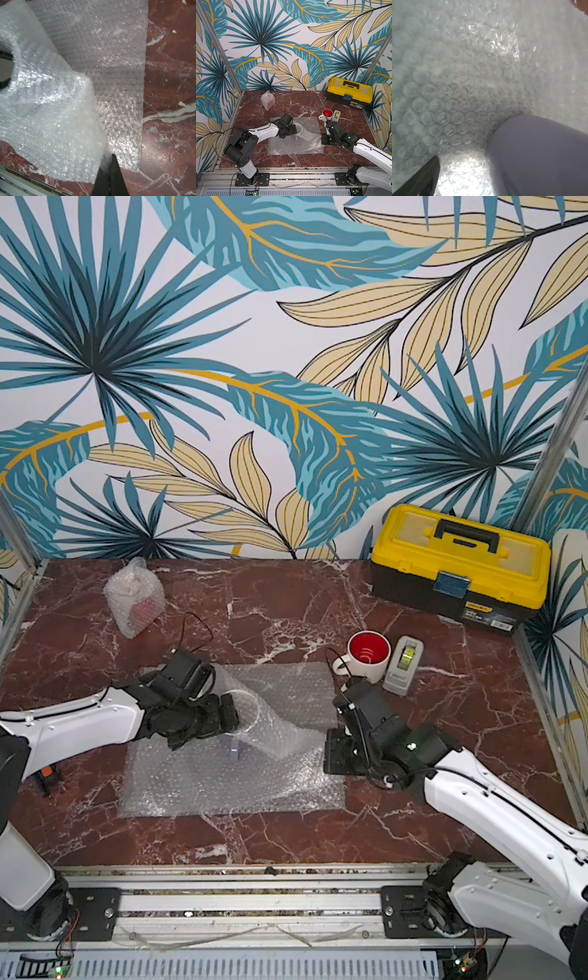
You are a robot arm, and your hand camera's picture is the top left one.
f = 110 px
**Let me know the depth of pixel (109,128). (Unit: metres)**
Close to 0.197 metres.

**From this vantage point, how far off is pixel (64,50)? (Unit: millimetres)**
Somewhere near 233 millimetres.

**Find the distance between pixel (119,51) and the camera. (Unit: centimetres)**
Somewhere near 18.6 centimetres.

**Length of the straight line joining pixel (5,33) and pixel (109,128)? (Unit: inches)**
Roughly 7.7 inches.

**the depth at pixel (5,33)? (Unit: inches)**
It's about 6.1 inches away.

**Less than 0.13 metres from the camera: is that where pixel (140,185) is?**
nope

